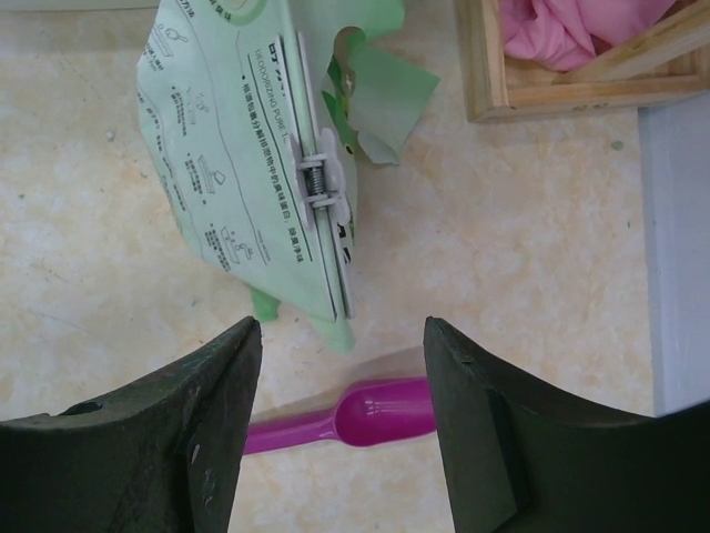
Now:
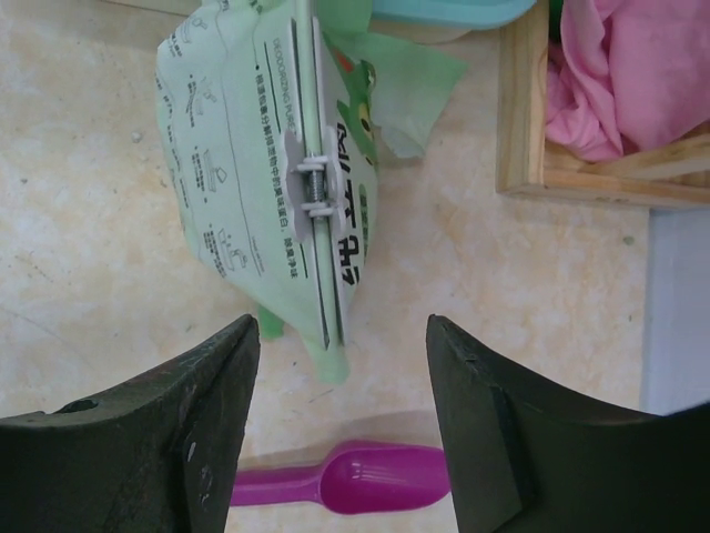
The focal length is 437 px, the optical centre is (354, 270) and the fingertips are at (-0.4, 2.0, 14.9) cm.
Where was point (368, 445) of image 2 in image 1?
[378, 383]
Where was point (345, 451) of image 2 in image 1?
[355, 391]
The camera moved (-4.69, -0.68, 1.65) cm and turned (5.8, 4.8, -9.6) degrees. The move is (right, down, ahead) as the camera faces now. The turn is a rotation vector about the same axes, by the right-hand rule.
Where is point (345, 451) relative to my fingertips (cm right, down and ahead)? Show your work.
In image 1: (355, 391)
Lens distortion: small
Without the rotation = (355, 391) rotated by (-5.8, -4.8, 9.6) degrees = (293, 436)
Shift in x = 293 - 345 = -52 px
Pixels from centre = 293 - 354 = -61 px
Depth = (focal length * move right - pixels from centre * move ahead) / shift = (437 * (-4.69) - (-61) * 1.65) / (-52) = (-2049.53 - (-100.65)) / (-52) = -1948.88 / (-52) = 37.5 cm
Right of the camera ≈ -0.8 cm
Down from the camera ≈ 15.7 cm
Offset = (right, down, depth) - fingertips = (-0.8, 15.7, 37.5) - (-0.4, 2.0, 14.9) = (-0.4, 13.7, 22.6) cm
Between the fingers? no
